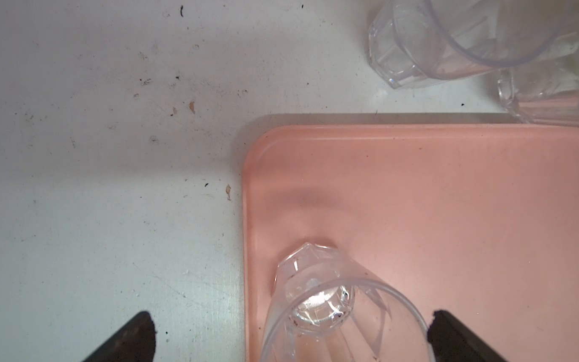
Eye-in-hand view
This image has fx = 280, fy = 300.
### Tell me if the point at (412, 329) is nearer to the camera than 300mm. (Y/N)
Y

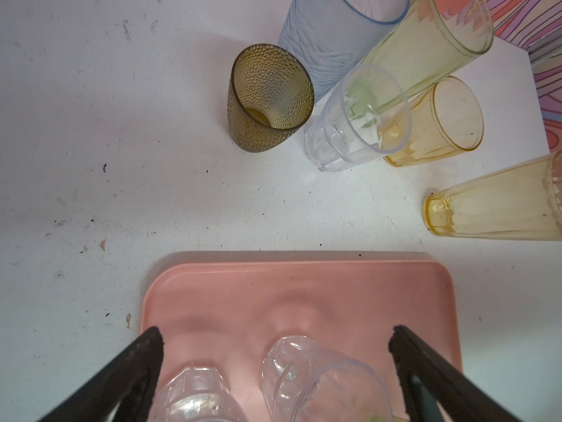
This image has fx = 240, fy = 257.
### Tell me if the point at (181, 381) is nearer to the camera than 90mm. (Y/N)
N

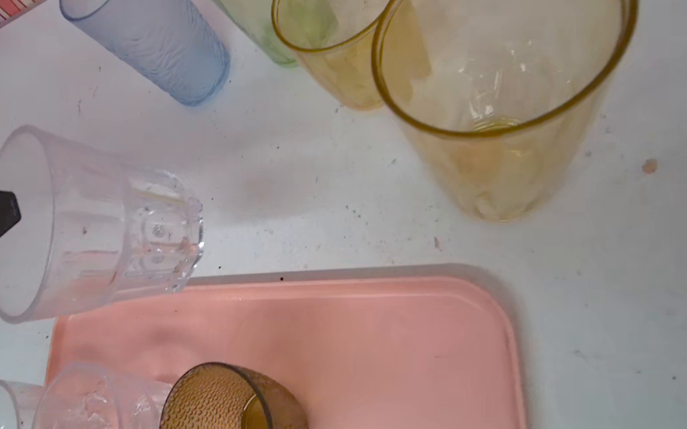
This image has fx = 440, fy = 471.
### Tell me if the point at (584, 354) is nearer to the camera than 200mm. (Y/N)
N

